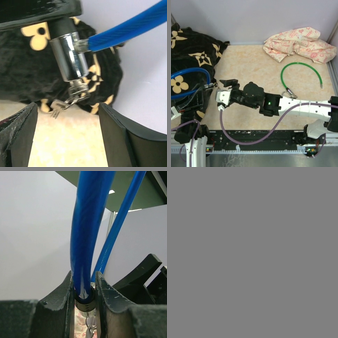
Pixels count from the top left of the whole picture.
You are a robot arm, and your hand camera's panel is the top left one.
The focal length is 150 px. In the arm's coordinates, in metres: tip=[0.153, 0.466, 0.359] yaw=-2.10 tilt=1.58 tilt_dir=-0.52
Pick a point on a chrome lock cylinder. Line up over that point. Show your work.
Chrome lock cylinder: at (70, 57)
Spot straight below the gripper: (69, 105)
Gap right in the image ≈ -0.029 m
Gap up in the image ≈ 0.019 m
Image right, in the arm's axes = (cos(yaw), sin(yaw)) = (cos(-2.10), sin(-2.10)) = (-0.505, -0.863)
Image up, in the arm's axes = (-sin(yaw), cos(yaw)) = (0.863, -0.505)
Move = gap right · image right + gap up · image up = -0.029 · (-0.505, -0.863) + 0.019 · (0.863, -0.505) = (0.031, 0.015) m
Goal = tip + move = (0.153, 0.466) + (0.031, 0.015) = (0.184, 0.481) m
Length of the move = √(0.031² + 0.015²) = 0.034 m
Lined up to begin with (within 0.02 m)? 0.034 ≥ 0.02, so no
